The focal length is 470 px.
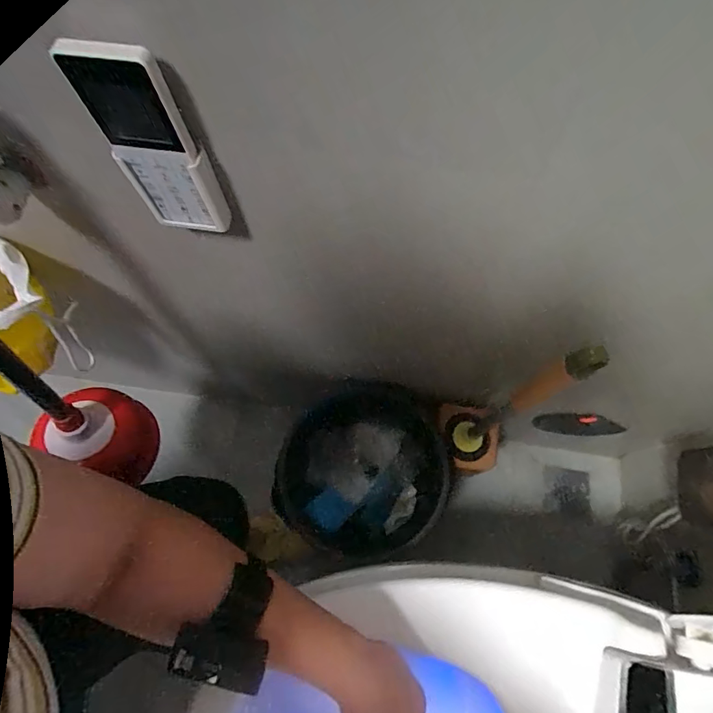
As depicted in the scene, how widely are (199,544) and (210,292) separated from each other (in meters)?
0.28

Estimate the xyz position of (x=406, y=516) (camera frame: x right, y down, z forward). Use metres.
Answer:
(0.087, 0.277, 0.808)

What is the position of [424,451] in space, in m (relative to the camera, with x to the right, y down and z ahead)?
(0.116, 0.163, 0.801)

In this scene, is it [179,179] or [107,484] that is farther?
[107,484]

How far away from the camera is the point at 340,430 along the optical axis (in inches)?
31.75

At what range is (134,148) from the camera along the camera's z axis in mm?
307

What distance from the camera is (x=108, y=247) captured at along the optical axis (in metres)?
0.48

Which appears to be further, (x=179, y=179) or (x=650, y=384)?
(x=650, y=384)

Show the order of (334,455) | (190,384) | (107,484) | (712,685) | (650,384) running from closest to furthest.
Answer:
(107,484) → (712,685) → (650,384) → (334,455) → (190,384)

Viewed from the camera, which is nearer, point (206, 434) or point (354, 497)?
point (354, 497)

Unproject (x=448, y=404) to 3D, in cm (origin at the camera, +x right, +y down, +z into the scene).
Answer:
(14.9, 7.8, 75.8)

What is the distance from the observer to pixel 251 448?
106.7 centimetres

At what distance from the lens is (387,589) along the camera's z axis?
0.53 metres

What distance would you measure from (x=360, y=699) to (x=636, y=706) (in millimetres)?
265

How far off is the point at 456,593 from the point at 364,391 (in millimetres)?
345

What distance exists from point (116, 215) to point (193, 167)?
156 millimetres

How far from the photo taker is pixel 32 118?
0.32 meters

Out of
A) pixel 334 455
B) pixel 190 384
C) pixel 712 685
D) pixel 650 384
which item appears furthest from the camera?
pixel 190 384

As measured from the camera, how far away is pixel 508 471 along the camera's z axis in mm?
979

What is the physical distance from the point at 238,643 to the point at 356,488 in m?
0.46

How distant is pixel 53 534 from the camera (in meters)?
0.33

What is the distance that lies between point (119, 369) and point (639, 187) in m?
0.96

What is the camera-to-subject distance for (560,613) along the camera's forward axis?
0.49 m
